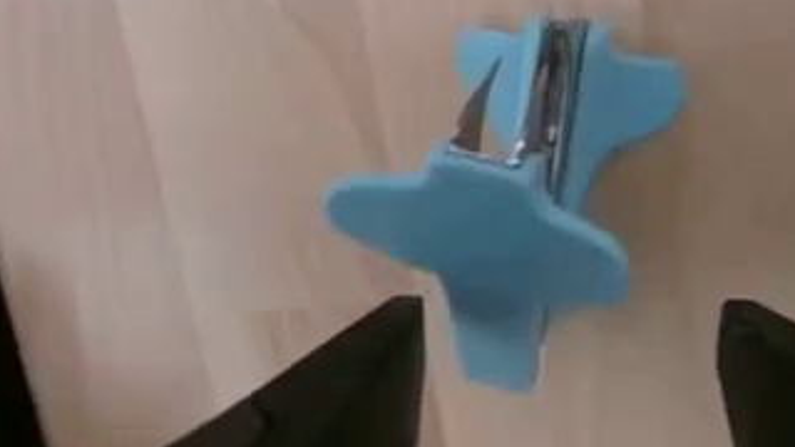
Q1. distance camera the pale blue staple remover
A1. 9.2 centimetres.

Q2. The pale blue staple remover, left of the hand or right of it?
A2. Left.

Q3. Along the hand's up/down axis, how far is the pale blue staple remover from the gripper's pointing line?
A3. Up by 2.2 centimetres.

